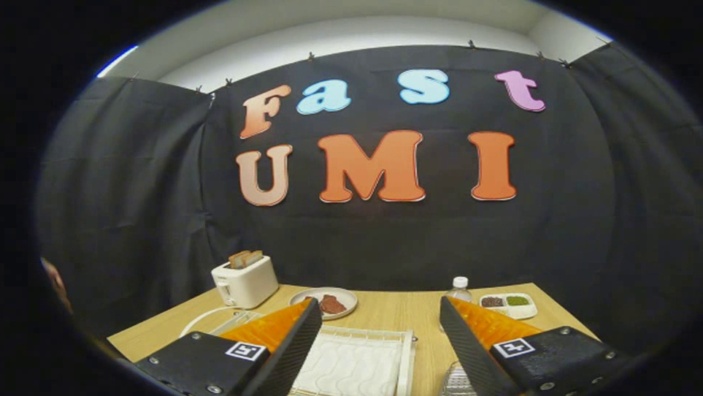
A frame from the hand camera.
- am i right that the white dish rack at (x=355, y=367) is further from camera than the wooden table at (x=411, y=313)
- no
- how far away is the white dish rack at (x=355, y=367) from the wooden table at (x=411, y=313)
- ~272 mm
- I need to know: is the white two-part dish at (x=508, y=304) over 1000 mm from the camera?
- no
- What's the camera's distance to the white toaster at (x=245, y=280)?
- ~578 mm
- Quick one: depth of the spot at pixel (x=417, y=181)?
- ~726 mm
- Which one is farther, camera-wise: the spot at pixel (x=330, y=181) or the spot at pixel (x=238, y=347)?
- the spot at pixel (x=330, y=181)
